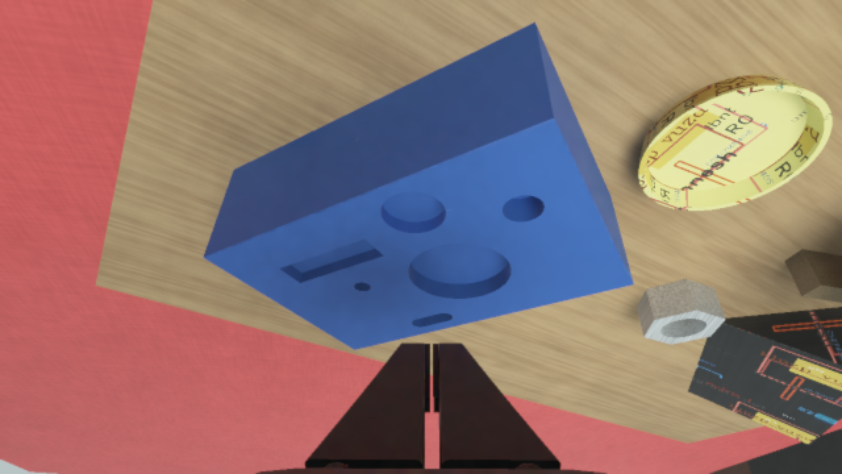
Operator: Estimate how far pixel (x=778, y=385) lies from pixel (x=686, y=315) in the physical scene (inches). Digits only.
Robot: 5.1
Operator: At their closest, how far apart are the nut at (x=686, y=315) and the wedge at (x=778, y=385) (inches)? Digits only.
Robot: 0.9
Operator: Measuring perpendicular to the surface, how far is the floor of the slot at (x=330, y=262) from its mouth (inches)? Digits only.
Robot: 0.2
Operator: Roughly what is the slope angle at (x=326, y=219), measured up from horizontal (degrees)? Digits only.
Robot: 0
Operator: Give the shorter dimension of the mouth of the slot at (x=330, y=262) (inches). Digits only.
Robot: 0.5
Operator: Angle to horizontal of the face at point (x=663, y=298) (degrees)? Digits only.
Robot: 90
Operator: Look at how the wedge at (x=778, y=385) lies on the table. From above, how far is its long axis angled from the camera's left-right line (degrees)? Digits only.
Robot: 73
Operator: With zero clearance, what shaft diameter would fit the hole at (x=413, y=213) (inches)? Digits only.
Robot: 0.9
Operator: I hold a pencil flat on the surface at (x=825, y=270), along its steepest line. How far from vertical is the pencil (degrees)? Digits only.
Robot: 0
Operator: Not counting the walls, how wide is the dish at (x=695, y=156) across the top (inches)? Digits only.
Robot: 2.4
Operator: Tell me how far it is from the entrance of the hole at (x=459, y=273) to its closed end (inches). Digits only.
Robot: 0.3
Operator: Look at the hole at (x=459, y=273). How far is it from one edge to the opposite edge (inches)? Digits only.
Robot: 1.6
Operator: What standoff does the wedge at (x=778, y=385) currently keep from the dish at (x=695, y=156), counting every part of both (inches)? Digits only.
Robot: 5.4
